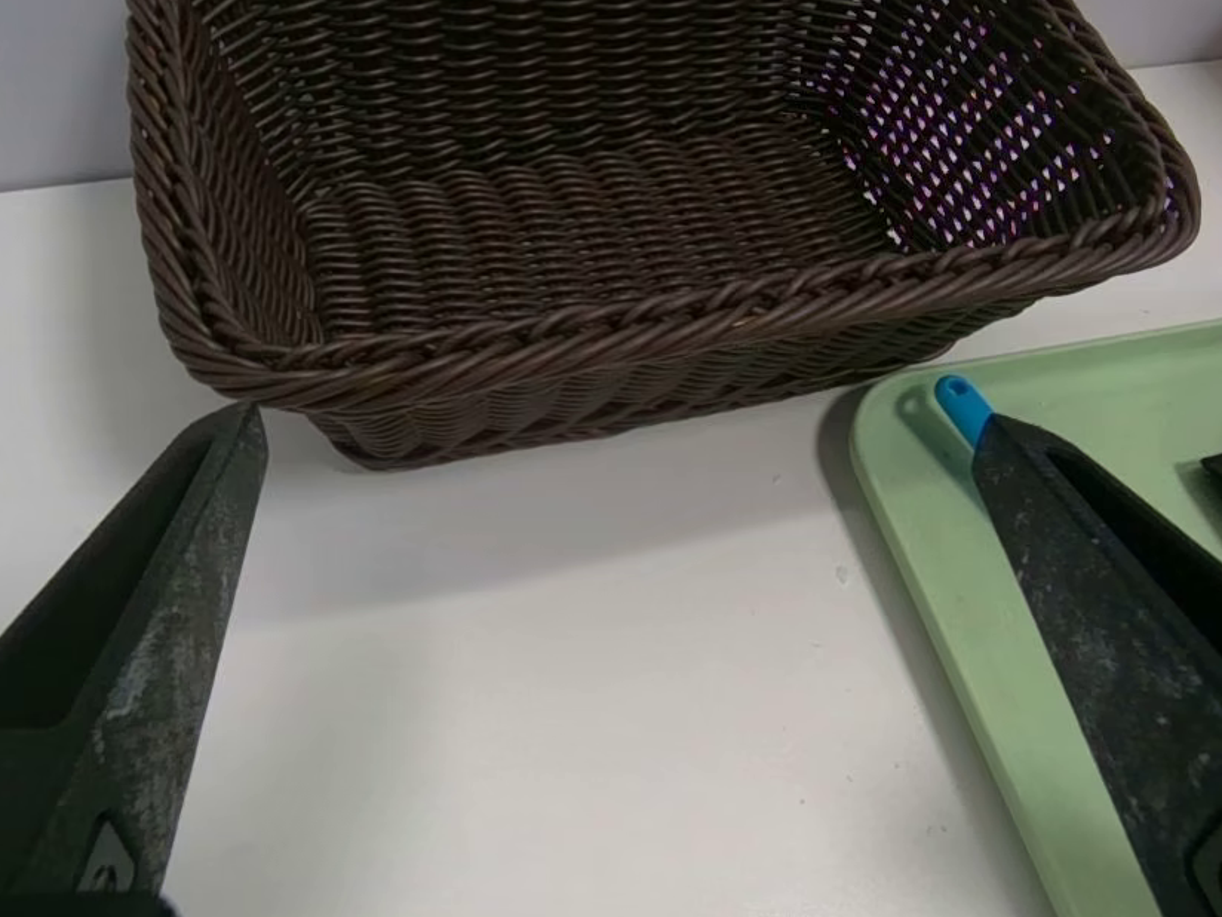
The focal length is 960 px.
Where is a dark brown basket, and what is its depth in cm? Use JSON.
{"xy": [588, 181], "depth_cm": 39.3}
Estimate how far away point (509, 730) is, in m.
0.284
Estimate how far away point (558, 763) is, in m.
0.279
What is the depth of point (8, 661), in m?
0.078
